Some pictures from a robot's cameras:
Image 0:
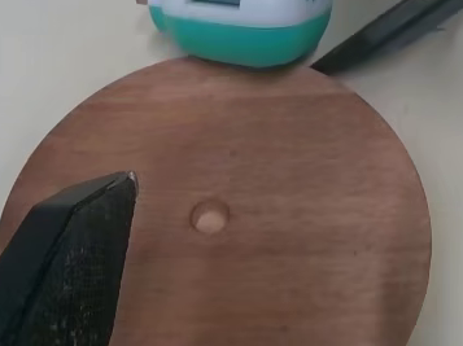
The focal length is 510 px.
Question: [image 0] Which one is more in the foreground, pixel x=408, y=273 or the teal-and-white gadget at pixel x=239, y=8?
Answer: Pixel x=408, y=273.

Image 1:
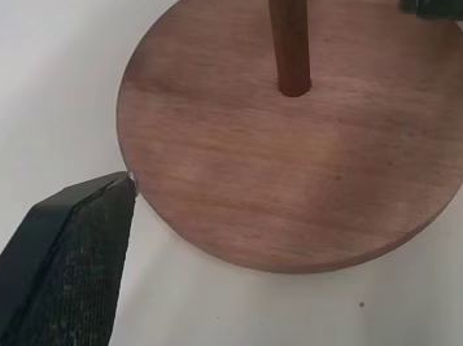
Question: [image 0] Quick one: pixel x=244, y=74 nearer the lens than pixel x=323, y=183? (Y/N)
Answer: N.

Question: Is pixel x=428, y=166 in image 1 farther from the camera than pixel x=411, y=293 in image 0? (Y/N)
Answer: Y.

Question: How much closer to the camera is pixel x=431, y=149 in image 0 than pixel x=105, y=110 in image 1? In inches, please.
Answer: 1.3 inches.

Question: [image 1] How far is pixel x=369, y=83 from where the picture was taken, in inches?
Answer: About 7.4 inches.

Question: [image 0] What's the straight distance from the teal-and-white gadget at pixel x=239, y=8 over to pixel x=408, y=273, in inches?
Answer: About 4.2 inches.

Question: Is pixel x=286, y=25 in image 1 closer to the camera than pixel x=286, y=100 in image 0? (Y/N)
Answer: Y.

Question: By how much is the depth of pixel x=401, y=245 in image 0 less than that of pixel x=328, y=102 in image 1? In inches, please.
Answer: 1.3 inches.

